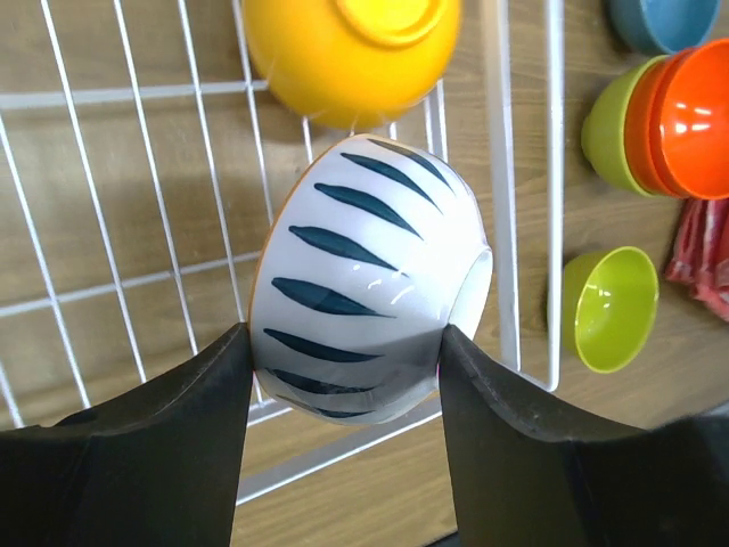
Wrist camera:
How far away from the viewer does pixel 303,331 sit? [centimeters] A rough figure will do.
Roughly 13 cm.

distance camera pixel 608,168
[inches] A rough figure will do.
About 14 in.

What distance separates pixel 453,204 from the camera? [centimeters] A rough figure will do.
14 cm from the camera.

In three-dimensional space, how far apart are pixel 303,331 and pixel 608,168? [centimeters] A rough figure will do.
Approximately 34 cm.

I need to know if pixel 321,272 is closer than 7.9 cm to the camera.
No

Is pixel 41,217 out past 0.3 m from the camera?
No

